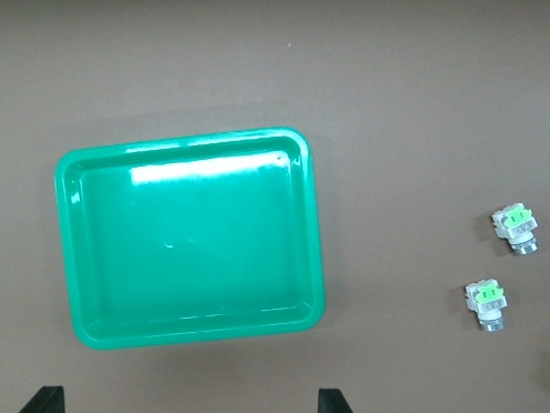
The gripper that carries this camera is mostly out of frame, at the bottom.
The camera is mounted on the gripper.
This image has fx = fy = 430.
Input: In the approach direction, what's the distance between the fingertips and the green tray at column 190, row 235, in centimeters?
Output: 42.3 centimeters
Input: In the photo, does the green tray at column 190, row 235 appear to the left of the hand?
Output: yes
